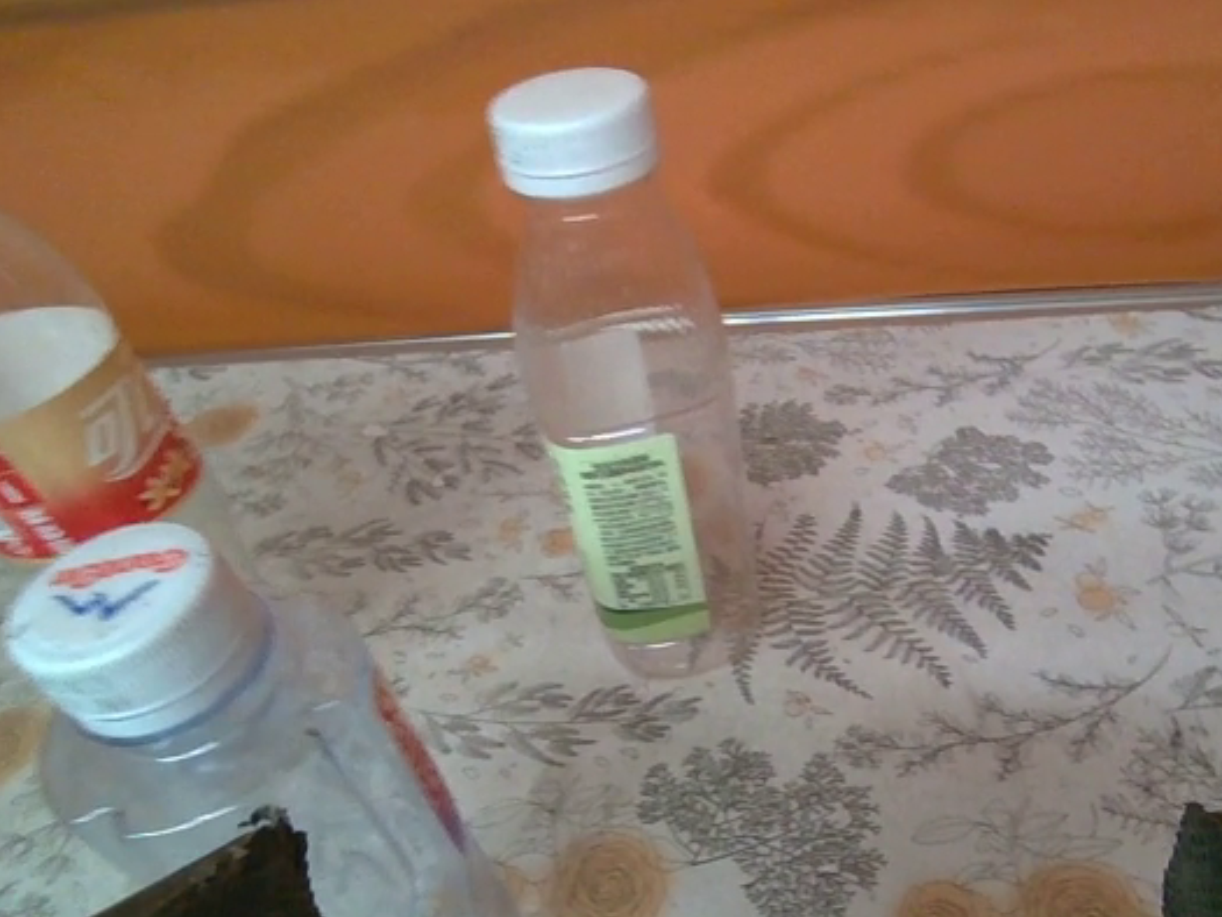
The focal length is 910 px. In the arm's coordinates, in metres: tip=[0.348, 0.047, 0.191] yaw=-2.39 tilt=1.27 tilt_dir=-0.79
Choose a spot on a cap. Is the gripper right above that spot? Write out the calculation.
Cap: pixel (140, 629)
Where the gripper would land: below the image
Offset right in the image: about -0.088 m
Offset up in the image: about 0.042 m
Image right, in the arm's axes = (cos(yaw), sin(yaw)) = (cos(-2.39), sin(-2.39)) = (-0.731, -0.683)
Image up, in the arm's axes = (-sin(yaw), cos(yaw)) = (0.683, -0.731)
Move = offset right * image right + offset up * image up = -0.088 * (-0.731, -0.683) + 0.042 * (0.683, -0.731) = (0.093, 0.029) m
Goal = tip + move = (0.348, 0.047) + (0.093, 0.029) = (0.441, 0.076) m
Distance to move = sqrt(0.093^2 + 0.029^2) = 0.097 m
Lined up (within 0.02 m)? 0.097 >= 0.02, so no
